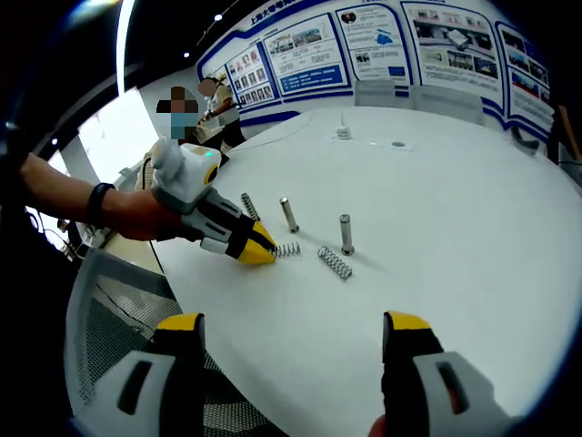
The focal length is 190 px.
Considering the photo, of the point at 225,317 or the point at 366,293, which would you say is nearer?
the point at 366,293

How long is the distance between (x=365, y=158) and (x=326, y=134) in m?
0.266

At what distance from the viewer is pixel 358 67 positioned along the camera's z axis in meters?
1.518

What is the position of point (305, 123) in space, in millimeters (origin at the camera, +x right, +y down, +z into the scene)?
(50, -486, 818)

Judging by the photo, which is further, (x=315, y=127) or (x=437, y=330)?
(x=315, y=127)

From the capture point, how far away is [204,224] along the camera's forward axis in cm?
20.5

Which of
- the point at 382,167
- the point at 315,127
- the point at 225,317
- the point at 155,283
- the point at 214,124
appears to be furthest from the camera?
the point at 214,124

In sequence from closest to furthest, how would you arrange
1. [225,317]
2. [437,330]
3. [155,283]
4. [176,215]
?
[437,330], [176,215], [225,317], [155,283]

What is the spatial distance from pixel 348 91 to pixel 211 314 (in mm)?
2498

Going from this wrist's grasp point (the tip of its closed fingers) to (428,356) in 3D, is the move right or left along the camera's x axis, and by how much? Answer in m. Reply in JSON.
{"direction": "right", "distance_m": 0.053}

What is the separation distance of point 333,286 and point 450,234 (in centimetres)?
18.5

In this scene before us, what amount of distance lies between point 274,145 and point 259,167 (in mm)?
180

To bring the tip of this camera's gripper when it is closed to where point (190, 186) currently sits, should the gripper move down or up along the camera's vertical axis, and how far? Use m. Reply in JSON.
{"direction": "up", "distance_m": 0.102}

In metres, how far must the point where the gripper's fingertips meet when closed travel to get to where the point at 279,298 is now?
0.096

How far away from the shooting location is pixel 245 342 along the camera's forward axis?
0.181 metres

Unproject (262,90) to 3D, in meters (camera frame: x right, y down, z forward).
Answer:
(-0.544, -2.278, 2.617)

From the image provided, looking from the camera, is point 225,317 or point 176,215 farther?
point 225,317

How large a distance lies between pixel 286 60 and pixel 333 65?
747mm

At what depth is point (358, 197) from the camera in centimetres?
31.5

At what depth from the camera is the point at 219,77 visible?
2924mm

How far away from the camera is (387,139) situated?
0.471m

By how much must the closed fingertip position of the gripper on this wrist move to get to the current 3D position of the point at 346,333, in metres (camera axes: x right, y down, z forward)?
(0.048, 0.046, 0.039)

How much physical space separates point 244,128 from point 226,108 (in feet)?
6.042

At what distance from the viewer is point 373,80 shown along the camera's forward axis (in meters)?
1.429

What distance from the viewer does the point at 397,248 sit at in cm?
21.9

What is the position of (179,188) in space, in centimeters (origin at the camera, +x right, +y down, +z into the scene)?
(-11.9, -3.8, 17.1)

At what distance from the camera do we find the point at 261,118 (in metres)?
3.134
